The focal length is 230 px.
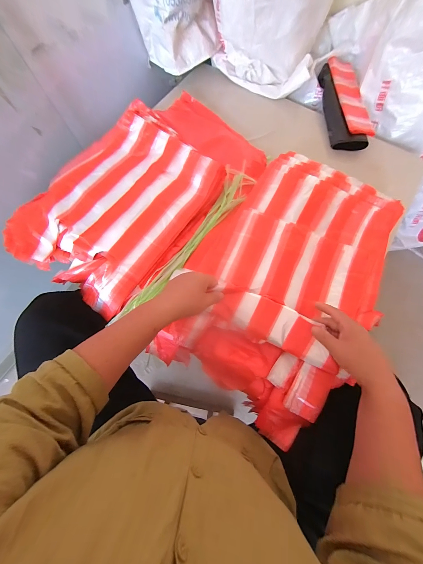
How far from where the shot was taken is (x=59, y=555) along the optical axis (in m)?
0.172

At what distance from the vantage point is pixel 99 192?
0.531m

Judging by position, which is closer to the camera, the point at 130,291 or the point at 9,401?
the point at 9,401

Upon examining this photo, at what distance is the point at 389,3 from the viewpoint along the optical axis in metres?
0.558

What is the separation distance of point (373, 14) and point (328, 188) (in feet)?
1.821

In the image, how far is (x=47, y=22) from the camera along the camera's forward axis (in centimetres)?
46.9

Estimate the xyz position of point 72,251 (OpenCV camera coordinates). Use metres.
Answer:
(-0.310, -0.068, 0.505)

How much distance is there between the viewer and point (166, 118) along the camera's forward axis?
638 mm

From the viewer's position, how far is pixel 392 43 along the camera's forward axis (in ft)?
1.810

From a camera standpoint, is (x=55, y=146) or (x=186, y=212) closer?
(x=186, y=212)

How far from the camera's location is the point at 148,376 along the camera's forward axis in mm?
854

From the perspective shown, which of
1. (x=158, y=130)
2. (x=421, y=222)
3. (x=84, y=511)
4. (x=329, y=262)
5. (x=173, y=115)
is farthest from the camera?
(x=421, y=222)

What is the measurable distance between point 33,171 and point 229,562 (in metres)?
0.871

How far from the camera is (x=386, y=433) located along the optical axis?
299 millimetres

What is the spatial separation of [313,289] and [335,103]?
57.9cm

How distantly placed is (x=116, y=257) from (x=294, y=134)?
63.7 centimetres

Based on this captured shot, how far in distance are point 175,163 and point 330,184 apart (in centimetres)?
36.2

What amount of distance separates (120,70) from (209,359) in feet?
2.641

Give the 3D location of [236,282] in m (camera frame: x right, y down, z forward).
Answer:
(0.051, 0.000, 0.467)

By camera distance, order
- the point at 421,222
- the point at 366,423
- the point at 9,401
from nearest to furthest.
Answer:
1. the point at 9,401
2. the point at 366,423
3. the point at 421,222

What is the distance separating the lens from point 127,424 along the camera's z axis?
0.387 m

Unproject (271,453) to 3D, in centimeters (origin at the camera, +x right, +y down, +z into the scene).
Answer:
(10.9, 30.8, 40.9)

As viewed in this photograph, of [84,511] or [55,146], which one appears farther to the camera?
[55,146]
